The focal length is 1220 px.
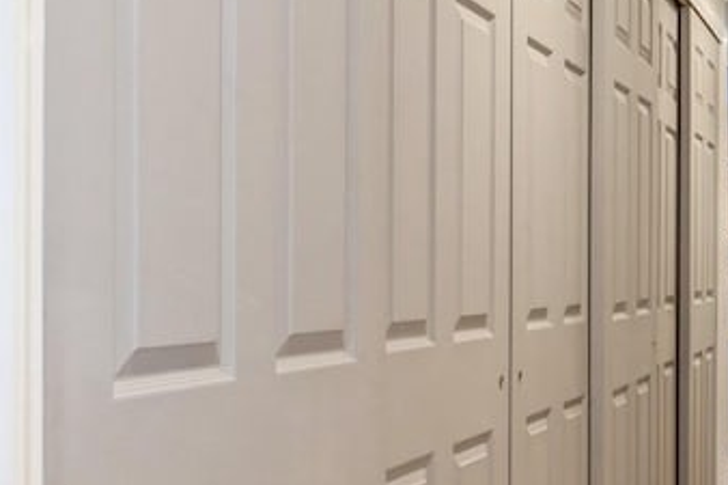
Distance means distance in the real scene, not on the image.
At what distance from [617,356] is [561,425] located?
48 centimetres

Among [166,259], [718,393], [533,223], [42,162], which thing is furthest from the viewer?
[718,393]

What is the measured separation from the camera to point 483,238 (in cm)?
233

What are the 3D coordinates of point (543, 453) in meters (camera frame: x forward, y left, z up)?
(2.70, -0.40, -0.47)

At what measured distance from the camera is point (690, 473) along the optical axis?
4.39 metres

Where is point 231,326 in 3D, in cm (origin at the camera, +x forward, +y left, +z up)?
(139, 15, -10)

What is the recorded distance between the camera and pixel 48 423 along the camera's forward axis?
3.49 ft

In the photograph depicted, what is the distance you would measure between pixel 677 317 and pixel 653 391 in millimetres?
603

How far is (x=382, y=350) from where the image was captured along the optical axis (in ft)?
5.90

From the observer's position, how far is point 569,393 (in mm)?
2912

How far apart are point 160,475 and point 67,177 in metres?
0.33

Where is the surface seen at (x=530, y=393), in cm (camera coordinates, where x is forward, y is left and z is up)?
(260, -36, -32)

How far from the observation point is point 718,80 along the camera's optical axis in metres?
5.15

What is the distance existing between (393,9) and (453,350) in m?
0.62

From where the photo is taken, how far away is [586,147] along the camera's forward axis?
3.10 meters

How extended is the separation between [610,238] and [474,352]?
3.36ft

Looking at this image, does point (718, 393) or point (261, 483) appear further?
point (718, 393)

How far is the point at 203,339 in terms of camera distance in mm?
1336

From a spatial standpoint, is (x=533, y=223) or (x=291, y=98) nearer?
(x=291, y=98)

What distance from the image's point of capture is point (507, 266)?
8.09 feet

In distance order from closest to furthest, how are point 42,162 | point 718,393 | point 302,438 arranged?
point 42,162, point 302,438, point 718,393

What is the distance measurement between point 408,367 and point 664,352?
88.9 inches

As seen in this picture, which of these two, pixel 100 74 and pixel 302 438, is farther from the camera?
pixel 302 438
